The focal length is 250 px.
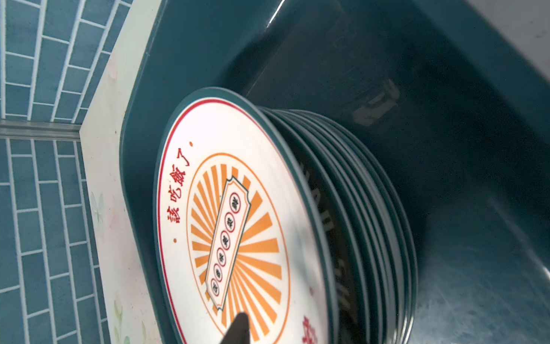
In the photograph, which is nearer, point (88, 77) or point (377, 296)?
point (377, 296)

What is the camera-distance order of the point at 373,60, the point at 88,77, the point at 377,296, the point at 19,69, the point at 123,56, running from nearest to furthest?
the point at 377,296 → the point at 373,60 → the point at 123,56 → the point at 19,69 → the point at 88,77

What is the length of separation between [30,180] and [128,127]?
62.2 cm

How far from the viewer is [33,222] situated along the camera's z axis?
0.62 metres

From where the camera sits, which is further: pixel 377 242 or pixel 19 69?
pixel 19 69

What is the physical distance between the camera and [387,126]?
0.467 ft

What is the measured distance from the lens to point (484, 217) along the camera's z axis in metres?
0.11

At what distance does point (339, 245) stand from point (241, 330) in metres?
0.05

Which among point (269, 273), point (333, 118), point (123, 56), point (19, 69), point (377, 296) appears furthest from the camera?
point (19, 69)

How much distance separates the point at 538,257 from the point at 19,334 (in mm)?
841

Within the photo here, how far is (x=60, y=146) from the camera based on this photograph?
0.71 metres

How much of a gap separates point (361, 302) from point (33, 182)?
83.3 cm

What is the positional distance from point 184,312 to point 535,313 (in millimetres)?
210

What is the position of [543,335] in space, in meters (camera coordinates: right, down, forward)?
(0.115, 0.066, 0.099)

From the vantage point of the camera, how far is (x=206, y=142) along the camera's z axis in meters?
0.15

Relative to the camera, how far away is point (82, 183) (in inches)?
27.96

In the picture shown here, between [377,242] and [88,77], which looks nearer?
[377,242]

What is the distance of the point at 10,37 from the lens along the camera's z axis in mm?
445

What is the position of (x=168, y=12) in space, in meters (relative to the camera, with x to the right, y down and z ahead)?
(-0.070, -0.098, 0.174)

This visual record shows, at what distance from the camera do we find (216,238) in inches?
6.40

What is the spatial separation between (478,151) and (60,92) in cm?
76.2

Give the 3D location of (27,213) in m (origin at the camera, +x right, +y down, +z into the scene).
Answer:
(-0.581, 0.091, 0.621)

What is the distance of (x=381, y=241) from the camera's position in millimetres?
102
